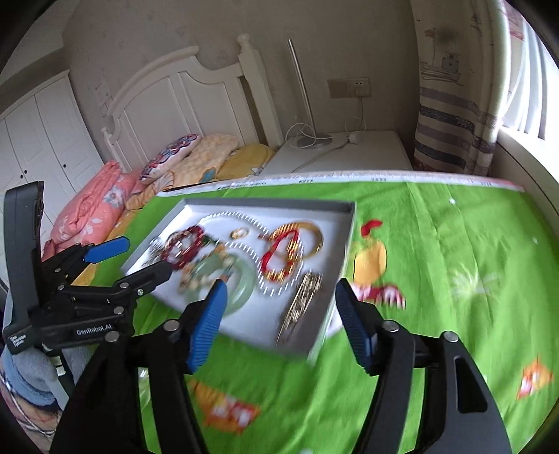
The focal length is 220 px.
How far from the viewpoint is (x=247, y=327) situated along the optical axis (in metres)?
0.183

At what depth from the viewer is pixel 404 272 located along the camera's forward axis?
0.591 feet

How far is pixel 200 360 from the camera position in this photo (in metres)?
0.069

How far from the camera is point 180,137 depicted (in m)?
1.110

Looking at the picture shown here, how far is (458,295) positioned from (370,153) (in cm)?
63.2

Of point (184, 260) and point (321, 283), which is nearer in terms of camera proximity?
point (321, 283)

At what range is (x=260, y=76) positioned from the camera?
2.473 ft

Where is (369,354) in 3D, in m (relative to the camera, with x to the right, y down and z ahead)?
(0.032, 0.045, 0.065)

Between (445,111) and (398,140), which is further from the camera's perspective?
(398,140)

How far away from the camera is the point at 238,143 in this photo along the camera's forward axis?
103.3 centimetres

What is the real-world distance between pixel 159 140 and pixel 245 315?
142.3cm

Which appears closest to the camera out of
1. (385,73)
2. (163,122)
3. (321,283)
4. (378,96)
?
(321,283)

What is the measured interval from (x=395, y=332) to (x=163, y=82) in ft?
4.498

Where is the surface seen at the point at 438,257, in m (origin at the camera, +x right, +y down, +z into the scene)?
(0.160, 0.027, 0.177)

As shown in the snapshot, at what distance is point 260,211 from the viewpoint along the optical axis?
29.3 cm

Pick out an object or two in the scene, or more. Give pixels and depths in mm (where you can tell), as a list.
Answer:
- pink quilt (94, 206)
- gold chain (300, 304)
- white nightstand (367, 149): 685 mm

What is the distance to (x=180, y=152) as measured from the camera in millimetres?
867

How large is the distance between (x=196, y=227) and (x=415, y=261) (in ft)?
0.908
